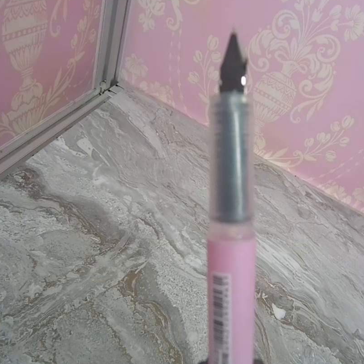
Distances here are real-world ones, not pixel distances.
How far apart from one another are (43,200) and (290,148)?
468 millimetres

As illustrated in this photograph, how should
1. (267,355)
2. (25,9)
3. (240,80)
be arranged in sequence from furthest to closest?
1. (25,9)
2. (267,355)
3. (240,80)

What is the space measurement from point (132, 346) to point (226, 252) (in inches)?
11.28

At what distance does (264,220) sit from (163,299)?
22.7 centimetres

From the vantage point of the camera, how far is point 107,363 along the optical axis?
293 millimetres

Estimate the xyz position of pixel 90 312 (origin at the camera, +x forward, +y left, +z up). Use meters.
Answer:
(0.322, 0.089, -0.126)

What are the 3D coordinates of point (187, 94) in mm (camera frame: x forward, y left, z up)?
(655, -17, 170)

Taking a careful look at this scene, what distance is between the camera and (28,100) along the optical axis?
20.25 inches

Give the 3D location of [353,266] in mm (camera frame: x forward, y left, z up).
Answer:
(488, -305, -139)

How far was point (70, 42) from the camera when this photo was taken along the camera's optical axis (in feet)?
1.804

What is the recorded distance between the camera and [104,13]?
592 millimetres

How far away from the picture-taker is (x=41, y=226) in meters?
0.375

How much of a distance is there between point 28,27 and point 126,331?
0.384 metres

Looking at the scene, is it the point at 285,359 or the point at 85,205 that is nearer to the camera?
the point at 285,359

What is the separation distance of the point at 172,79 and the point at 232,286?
62.5cm

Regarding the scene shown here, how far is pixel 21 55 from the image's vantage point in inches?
18.11

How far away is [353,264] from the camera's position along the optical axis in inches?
19.32

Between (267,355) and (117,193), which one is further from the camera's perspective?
(117,193)

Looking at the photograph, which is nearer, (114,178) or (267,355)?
(267,355)

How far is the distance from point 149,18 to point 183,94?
5.51 inches

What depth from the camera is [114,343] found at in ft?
1.005

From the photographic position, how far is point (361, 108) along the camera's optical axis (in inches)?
21.25

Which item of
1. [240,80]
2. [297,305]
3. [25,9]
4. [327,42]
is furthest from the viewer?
[327,42]
